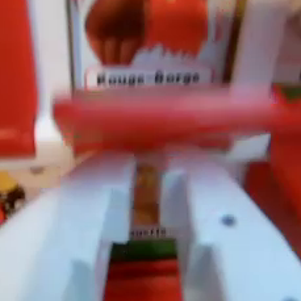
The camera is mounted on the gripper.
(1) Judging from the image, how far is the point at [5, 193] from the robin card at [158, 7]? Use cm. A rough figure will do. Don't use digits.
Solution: five centimetres
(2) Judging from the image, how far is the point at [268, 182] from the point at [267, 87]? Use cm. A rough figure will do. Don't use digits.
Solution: two centimetres
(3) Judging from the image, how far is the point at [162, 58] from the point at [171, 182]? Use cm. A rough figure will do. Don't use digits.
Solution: two centimetres
